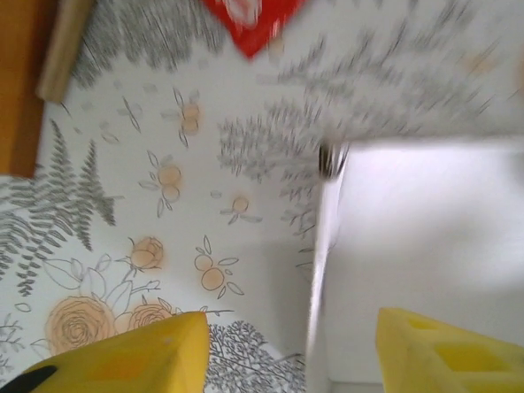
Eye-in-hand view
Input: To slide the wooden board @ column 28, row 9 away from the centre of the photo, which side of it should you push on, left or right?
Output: right
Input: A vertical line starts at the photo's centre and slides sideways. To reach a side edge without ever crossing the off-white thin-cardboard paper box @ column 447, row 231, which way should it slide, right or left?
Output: left
